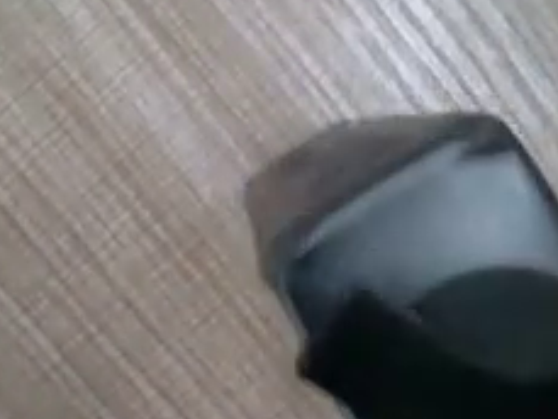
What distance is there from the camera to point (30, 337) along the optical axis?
18.0 cm

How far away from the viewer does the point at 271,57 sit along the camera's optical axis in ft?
0.595

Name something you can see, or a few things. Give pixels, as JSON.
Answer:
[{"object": "bottle", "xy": [471, 310]}]

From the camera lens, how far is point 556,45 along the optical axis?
18.7 cm

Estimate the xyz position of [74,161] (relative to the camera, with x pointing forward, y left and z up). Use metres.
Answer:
(0.178, 0.046, 0.011)

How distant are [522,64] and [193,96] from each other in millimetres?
75

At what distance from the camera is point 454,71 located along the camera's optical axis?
0.185 m

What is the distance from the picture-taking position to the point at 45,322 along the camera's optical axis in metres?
0.180

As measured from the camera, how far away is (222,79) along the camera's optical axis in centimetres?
18.1

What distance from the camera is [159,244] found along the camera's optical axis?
0.596 feet

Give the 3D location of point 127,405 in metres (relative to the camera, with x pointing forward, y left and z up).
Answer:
(0.183, 0.036, -0.046)

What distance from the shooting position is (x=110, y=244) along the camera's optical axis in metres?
0.180

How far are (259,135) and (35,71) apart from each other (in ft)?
0.170

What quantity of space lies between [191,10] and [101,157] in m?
0.038

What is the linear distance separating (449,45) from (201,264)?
0.245ft
